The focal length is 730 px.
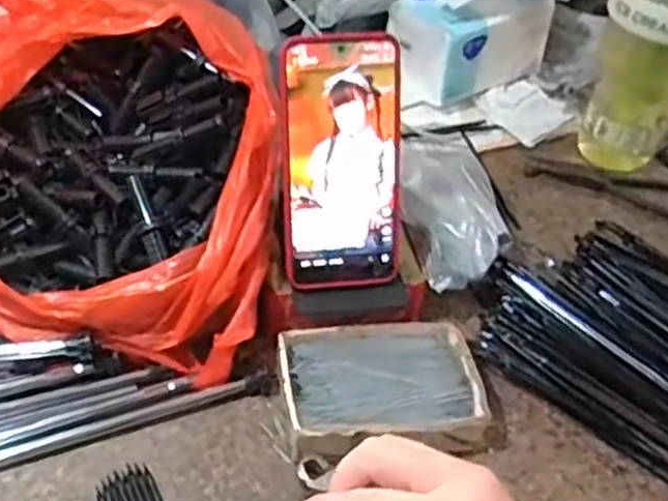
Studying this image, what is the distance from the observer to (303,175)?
48.6 centimetres

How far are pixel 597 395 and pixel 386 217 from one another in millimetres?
194

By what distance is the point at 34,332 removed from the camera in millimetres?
471

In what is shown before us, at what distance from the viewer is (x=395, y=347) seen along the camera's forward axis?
1.708ft

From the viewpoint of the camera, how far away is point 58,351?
464mm

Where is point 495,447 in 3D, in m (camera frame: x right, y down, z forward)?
(0.108, 0.134, 0.500)

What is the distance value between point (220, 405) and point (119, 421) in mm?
70

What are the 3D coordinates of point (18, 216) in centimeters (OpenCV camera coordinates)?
(-21.8, -2.3, 48.6)

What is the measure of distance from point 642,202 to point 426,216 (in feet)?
0.878

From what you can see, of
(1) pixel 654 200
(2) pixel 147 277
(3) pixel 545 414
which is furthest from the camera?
(1) pixel 654 200

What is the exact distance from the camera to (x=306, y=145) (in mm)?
482

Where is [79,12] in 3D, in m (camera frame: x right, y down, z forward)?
(-0.179, -0.167, 0.506)

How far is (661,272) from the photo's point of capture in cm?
59.7

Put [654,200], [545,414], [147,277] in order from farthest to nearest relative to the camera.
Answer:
[654,200] > [545,414] > [147,277]

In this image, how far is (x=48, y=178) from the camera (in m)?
0.513

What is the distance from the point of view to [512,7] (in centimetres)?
73.0

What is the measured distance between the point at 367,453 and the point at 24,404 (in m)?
0.290

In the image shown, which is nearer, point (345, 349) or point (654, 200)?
point (345, 349)

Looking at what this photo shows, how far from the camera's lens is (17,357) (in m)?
0.469

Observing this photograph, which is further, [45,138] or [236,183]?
[45,138]

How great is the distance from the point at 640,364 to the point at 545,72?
1.280ft

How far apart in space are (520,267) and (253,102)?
24.5cm
